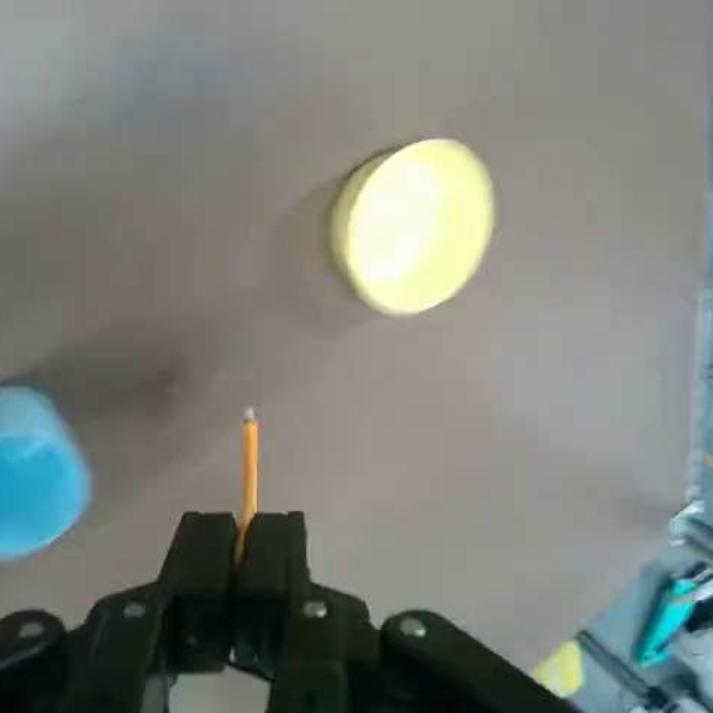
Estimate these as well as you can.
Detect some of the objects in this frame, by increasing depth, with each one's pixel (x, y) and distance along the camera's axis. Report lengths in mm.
1. yellow object: [412, 225]; 445 mm
2. teal plastic object: [673, 606]; 2545 mm

